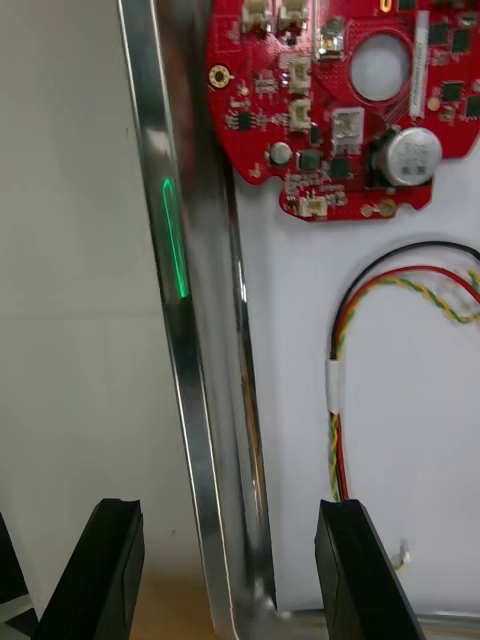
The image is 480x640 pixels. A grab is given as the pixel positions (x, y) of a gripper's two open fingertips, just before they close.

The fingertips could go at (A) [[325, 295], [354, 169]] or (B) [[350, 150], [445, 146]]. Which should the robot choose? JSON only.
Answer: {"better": "B", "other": "finger_hits_object"}

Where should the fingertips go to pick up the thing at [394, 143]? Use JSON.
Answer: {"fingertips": [[396, 219], [397, 93]]}

